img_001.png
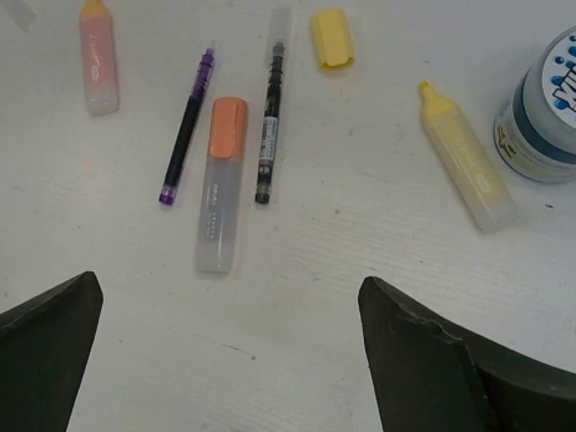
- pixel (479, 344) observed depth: 96 mm
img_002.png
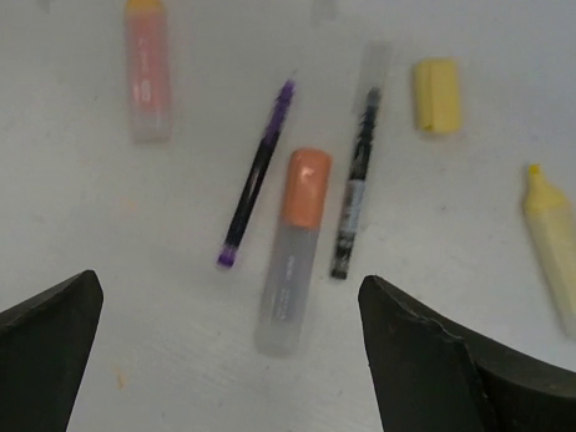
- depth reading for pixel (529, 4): 305 mm
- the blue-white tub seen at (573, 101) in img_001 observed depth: 246 mm
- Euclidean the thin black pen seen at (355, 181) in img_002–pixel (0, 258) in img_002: 220 mm
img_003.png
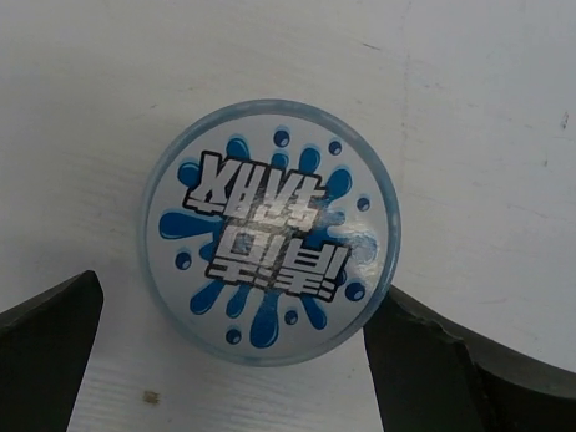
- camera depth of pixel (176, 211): 110 mm
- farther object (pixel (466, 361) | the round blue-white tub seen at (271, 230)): the round blue-white tub seen at (271, 230)
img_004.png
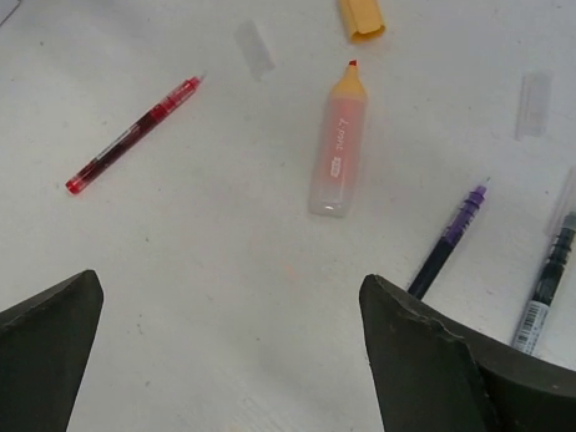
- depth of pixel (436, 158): 303 mm
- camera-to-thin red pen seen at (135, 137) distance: 326 mm
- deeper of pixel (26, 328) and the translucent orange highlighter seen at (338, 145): the translucent orange highlighter seen at (338, 145)
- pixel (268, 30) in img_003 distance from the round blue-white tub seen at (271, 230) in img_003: 102 mm
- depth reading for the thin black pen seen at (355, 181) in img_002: 287 mm
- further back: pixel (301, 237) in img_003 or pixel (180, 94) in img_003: pixel (180, 94) in img_003
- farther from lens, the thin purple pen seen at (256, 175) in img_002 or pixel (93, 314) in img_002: the thin purple pen seen at (256, 175) in img_002
